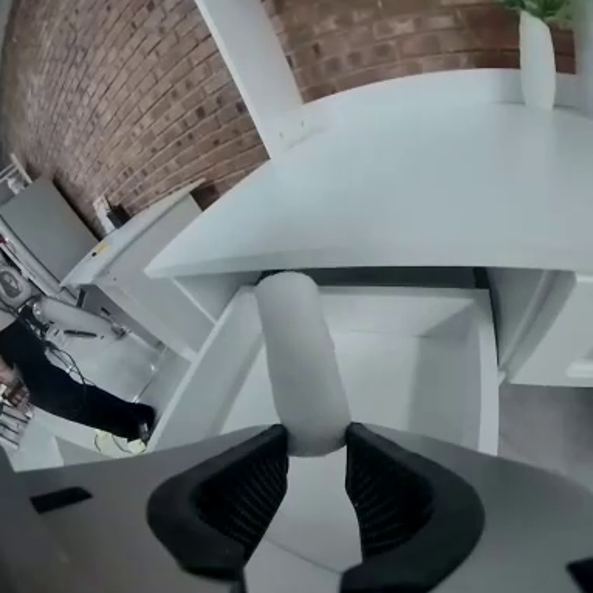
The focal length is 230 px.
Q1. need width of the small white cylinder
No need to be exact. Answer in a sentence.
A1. For the small white cylinder, the width is 3 cm.

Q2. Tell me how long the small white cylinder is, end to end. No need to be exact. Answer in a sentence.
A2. The longest measurement of the small white cylinder is around 9 cm.

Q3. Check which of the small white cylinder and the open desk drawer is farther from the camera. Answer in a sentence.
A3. Of the small white cylinder and the open desk drawer, the more distant from the viewpoint is the open desk drawer.

